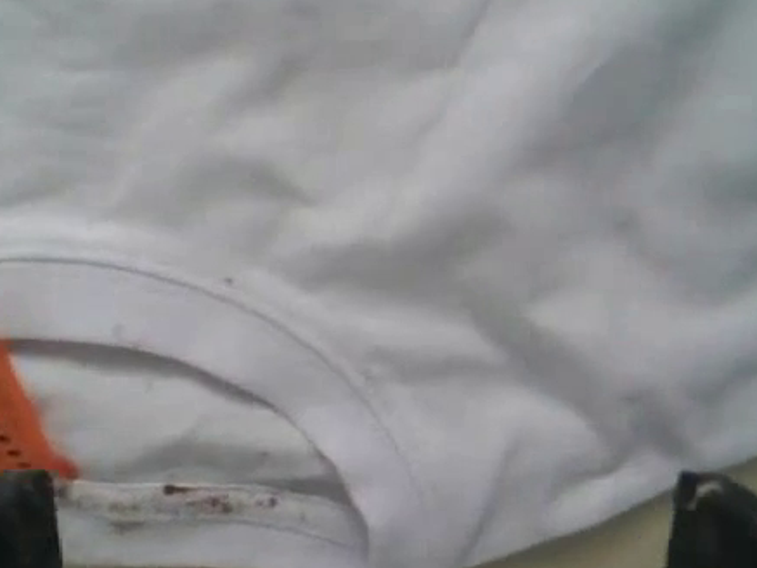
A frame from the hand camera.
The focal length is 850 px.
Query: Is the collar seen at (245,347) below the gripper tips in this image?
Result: No
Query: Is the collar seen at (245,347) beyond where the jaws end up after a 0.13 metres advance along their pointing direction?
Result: No
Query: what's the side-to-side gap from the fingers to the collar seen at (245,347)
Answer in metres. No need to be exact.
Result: 0.03 metres left
